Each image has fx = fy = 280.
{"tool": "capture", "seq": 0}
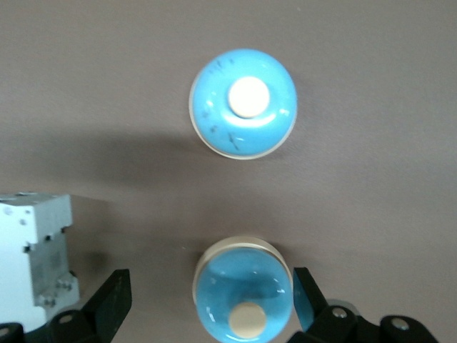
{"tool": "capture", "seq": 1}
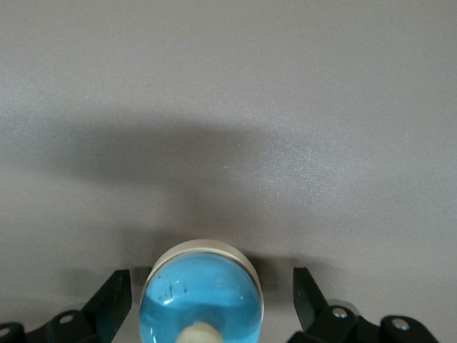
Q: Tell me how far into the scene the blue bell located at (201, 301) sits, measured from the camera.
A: 0.12 m.
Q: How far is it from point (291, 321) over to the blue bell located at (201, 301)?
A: 0.07 m.
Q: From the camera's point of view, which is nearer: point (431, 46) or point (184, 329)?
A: Point (184, 329).
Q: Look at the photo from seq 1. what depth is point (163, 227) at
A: 0.15 m.
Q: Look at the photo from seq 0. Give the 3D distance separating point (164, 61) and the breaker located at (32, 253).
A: 0.13 m.
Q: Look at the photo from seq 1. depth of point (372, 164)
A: 0.15 m.
